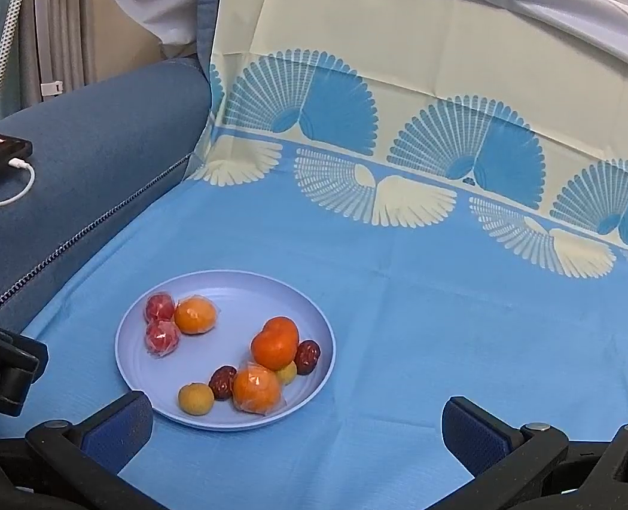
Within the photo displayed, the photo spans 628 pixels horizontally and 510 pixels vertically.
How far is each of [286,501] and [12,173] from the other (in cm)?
38.9

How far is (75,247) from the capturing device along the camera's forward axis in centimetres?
46.2

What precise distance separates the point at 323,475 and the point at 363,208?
44.0cm

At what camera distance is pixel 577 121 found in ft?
2.120

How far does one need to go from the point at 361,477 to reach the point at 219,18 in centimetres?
75.7

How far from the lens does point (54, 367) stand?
35.0 cm

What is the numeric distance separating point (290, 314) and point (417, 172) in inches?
15.93

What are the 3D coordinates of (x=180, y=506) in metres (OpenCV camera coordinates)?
(-0.094, 0.177, 0.271)

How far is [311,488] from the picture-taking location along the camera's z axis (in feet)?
0.974

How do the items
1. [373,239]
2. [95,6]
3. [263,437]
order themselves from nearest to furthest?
[263,437], [373,239], [95,6]

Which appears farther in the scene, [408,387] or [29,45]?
[29,45]

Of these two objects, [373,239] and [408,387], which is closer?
[408,387]

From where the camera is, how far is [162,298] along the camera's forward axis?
404 millimetres

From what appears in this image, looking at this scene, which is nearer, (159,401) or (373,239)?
(159,401)

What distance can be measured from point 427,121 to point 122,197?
1.607 feet

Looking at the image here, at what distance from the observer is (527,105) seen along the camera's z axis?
26.01 inches

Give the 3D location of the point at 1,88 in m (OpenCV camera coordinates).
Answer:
(-0.652, -0.371, 0.731)

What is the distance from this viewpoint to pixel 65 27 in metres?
0.863

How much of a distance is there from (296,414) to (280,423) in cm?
1.8

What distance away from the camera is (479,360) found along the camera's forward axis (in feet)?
1.430

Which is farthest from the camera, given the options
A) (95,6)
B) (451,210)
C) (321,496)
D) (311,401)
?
(95,6)

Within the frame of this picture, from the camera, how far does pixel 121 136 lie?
0.530 meters

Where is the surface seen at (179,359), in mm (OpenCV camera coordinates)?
(-122, 94, 386)
